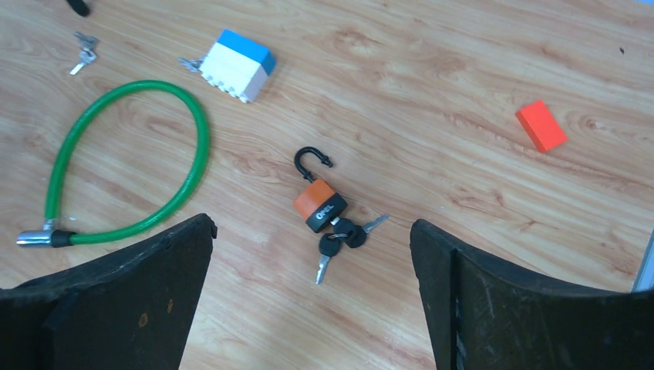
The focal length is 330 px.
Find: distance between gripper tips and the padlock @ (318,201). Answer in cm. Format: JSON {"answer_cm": 19.7}
